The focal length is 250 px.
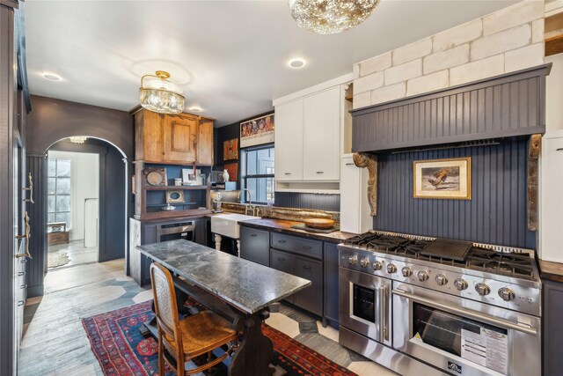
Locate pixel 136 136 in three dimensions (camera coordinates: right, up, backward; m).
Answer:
(-2.30, 0.81, -3.96)

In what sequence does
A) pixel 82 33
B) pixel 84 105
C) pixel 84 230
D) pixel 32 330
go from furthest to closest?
1. pixel 84 230
2. pixel 84 105
3. pixel 32 330
4. pixel 82 33

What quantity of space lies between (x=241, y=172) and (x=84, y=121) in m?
2.46

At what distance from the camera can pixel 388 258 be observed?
1.93 meters

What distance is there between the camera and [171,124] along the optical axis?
3.96 m

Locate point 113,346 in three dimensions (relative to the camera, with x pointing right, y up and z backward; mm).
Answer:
(-1511, -1428, -2244)

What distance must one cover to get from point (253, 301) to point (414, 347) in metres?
1.32

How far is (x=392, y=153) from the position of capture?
2508 millimetres

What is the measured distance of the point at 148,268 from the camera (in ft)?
12.1

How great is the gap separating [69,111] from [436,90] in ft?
14.8

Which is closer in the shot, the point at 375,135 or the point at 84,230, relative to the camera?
the point at 375,135

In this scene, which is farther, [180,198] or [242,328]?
[180,198]

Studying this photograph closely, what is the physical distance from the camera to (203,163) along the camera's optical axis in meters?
4.38

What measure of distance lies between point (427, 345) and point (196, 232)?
3.50 metres

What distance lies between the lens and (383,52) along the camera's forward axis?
2279 mm

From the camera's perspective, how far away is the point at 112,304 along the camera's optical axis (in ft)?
10.0

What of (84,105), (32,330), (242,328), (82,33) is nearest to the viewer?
(242,328)

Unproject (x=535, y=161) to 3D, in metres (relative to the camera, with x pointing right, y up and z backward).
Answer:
(1.75, 0.18, -1.72)

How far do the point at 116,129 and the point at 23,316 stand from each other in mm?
2605

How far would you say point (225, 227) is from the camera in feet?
12.0

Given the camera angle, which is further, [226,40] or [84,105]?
[84,105]

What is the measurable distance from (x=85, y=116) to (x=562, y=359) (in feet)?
17.5

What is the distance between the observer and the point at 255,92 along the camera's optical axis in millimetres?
3213
